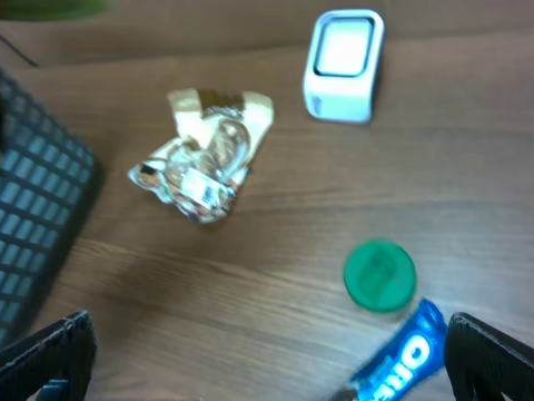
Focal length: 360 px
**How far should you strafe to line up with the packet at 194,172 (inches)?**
left 4.2

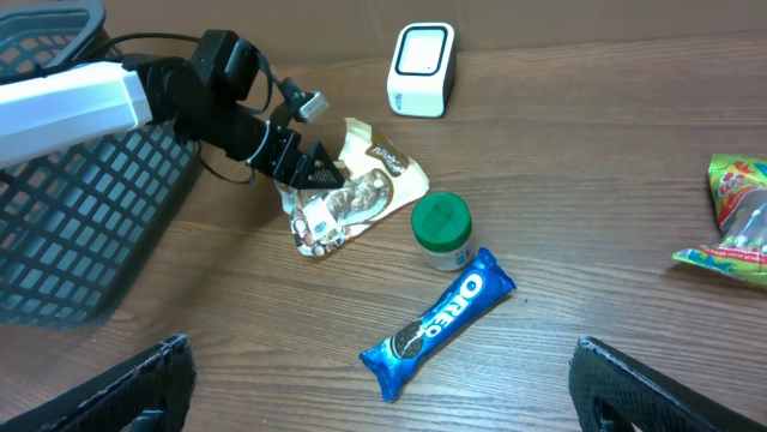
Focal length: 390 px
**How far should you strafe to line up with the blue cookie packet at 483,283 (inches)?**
right 4.4

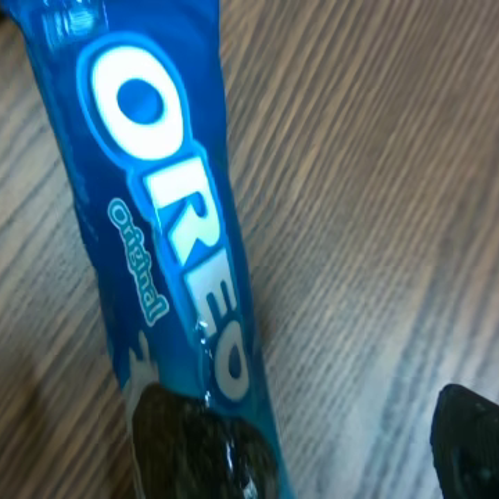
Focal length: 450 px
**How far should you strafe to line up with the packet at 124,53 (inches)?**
left 0.6

